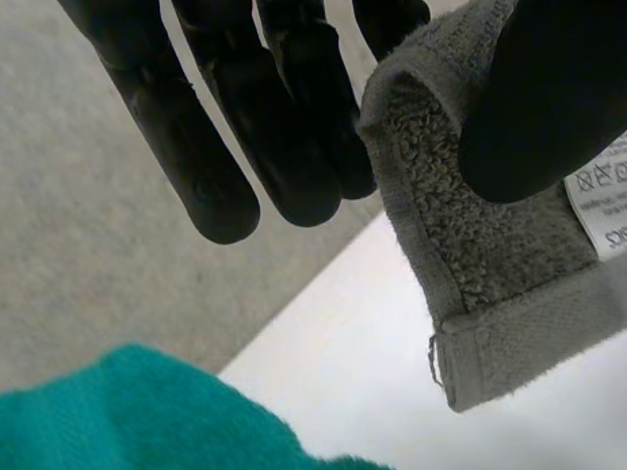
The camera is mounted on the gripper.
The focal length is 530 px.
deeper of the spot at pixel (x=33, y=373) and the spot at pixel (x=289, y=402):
The spot at pixel (x=33, y=373)
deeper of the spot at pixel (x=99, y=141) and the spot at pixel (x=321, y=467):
The spot at pixel (x=99, y=141)
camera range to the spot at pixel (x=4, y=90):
22.5 inches
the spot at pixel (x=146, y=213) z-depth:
24.5 inches
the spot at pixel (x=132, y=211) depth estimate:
24.3 inches
